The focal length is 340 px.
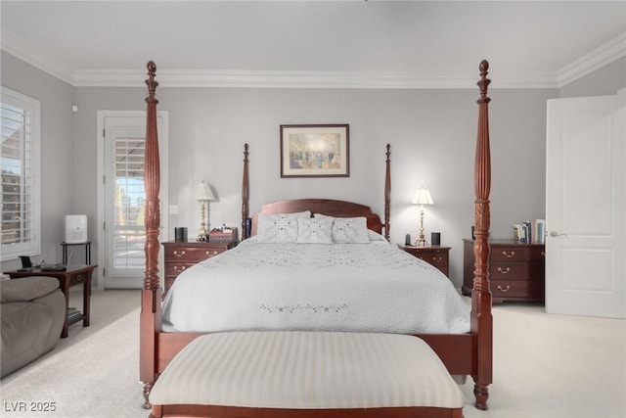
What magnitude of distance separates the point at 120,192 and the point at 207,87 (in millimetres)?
1903

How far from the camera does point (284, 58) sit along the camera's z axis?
4.24 metres

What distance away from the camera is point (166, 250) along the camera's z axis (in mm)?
4297

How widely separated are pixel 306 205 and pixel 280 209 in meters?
0.37

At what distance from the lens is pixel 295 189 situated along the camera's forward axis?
4.79m

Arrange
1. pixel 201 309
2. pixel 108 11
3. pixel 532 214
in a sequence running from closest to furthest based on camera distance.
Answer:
pixel 201 309 → pixel 108 11 → pixel 532 214

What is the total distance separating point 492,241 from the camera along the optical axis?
14.6 ft

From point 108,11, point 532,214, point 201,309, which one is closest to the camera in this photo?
point 201,309

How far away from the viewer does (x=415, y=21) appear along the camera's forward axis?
3.41 meters

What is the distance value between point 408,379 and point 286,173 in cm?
364

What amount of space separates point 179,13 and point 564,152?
431cm

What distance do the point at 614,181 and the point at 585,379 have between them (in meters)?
2.40

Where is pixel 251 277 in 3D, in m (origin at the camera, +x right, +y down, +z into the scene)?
(-0.39, 0.44, 2.20)

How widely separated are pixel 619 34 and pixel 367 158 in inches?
118

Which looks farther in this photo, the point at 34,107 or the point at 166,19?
the point at 34,107

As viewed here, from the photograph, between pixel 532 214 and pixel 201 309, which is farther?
pixel 532 214

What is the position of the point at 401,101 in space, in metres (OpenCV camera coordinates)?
(1.23, -1.50, 4.76)

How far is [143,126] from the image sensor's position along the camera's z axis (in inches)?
187

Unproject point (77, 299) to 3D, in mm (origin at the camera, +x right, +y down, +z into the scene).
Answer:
(-3052, 1168, 4426)

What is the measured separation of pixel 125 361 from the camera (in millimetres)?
2643

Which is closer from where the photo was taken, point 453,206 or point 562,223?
point 562,223

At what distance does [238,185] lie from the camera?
188 inches

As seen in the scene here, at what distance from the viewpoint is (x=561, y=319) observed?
12.1 feet
